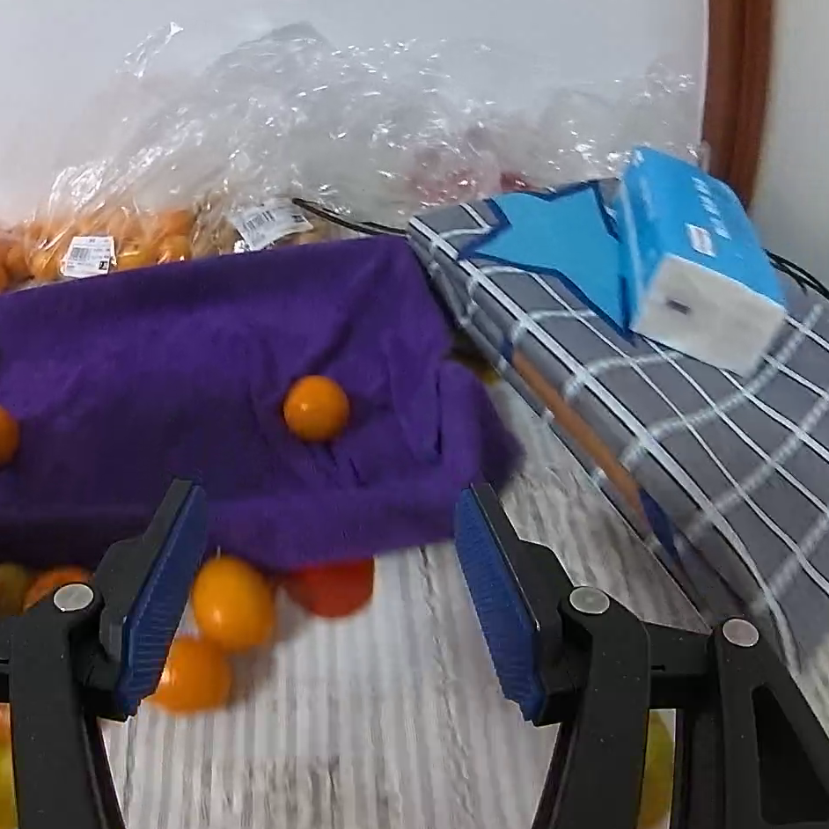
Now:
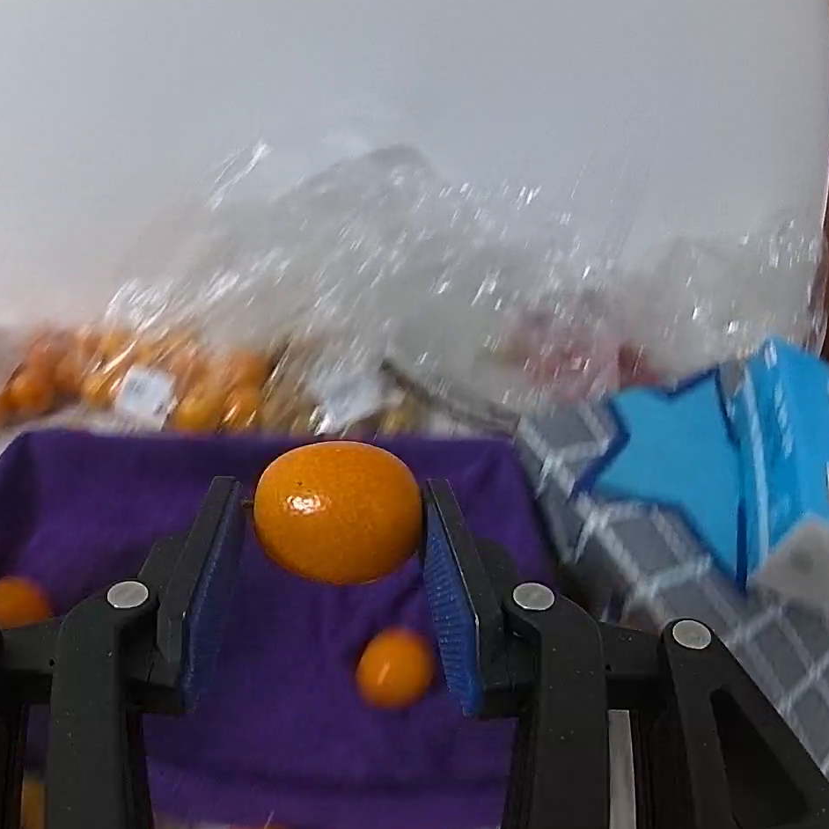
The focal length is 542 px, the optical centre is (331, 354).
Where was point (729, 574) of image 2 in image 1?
[614, 323]
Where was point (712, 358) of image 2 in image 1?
[593, 177]
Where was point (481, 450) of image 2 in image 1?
[378, 245]
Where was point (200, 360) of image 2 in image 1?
[132, 221]
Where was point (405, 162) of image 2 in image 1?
[301, 35]
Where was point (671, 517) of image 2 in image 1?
[552, 279]
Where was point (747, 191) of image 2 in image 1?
[622, 44]
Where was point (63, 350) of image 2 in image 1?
[11, 240]
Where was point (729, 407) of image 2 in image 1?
[609, 209]
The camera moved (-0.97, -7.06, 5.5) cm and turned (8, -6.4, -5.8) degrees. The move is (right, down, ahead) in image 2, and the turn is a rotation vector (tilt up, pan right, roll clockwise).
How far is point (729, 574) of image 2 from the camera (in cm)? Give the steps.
Match in image 1: (614, 323)
Lens distortion: too large to triangulate
Depth ≈ 19.5 cm
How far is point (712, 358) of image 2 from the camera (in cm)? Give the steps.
Match in image 1: (593, 177)
Lens distortion: too large to triangulate
Depth ≈ 33.7 cm
